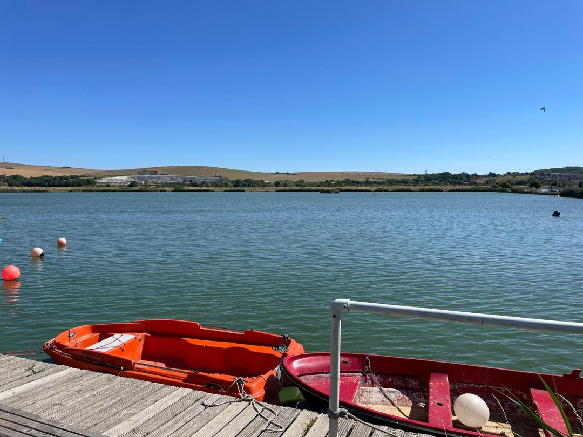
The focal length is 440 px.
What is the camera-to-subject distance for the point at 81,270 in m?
18.7

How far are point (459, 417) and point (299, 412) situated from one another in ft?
6.52

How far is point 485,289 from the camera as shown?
50.7 feet

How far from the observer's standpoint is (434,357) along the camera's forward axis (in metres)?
9.88

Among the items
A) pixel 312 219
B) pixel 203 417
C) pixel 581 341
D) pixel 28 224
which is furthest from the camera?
pixel 312 219

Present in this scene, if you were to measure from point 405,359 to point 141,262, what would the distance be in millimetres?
15875

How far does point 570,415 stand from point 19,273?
59.4 ft

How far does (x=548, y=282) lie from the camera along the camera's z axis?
1644 centimetres

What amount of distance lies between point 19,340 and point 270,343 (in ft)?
22.2

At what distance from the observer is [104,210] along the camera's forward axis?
176ft

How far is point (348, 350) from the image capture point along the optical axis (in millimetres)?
10289

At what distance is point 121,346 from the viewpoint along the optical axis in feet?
26.7

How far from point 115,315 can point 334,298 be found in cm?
652

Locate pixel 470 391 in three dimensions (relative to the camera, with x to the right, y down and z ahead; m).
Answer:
(2.54, 2.45, 6.28)

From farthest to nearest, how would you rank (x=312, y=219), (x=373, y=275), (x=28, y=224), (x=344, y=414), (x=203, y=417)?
(x=312, y=219) > (x=28, y=224) > (x=373, y=275) > (x=203, y=417) > (x=344, y=414)

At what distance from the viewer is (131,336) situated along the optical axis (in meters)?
8.54

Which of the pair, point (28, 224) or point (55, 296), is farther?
point (28, 224)

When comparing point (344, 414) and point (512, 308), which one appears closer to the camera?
point (344, 414)

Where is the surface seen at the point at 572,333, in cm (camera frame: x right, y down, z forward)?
(154, 63, 243)

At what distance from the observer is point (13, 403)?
5445 mm

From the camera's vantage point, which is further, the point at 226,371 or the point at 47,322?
the point at 47,322

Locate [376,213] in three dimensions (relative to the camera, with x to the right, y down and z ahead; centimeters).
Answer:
(1003, -60, 5238)

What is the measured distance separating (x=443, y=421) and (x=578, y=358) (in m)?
6.48
